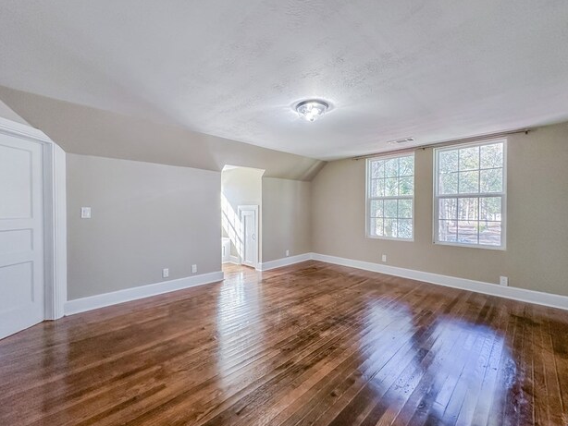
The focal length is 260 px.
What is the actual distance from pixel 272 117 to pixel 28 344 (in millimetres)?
3381

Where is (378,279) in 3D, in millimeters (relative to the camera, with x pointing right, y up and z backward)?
(1727, -1219, -4783)

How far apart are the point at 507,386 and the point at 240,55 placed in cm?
309

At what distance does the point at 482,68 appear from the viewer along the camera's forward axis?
2.02 metres

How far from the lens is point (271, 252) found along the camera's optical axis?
564cm

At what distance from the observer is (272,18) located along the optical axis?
57.0 inches

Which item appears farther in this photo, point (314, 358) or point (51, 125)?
point (51, 125)

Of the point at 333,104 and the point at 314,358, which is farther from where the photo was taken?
the point at 333,104

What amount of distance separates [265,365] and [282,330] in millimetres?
644

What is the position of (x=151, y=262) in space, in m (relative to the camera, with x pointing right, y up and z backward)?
(-1.99, -0.75, -3.85)

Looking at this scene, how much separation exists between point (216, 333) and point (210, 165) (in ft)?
8.90

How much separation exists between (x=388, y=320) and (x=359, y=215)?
2.85 m

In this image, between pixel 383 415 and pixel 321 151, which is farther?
pixel 321 151

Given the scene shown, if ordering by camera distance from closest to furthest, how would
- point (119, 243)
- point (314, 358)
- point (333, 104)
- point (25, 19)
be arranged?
point (25, 19), point (314, 358), point (333, 104), point (119, 243)

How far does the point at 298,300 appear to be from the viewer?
12.1 feet

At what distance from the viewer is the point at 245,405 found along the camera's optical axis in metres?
1.72

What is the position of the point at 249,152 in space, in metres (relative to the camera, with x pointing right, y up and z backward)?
(-0.61, 1.06, -4.49)

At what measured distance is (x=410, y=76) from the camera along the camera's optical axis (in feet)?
6.98

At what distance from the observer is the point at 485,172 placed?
4095 mm

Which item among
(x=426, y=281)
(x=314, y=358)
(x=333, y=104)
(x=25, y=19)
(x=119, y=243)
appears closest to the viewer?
(x=25, y=19)

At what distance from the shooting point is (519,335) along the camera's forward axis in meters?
2.73

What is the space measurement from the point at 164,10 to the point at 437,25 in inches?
60.9

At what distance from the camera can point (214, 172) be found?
4.57 meters
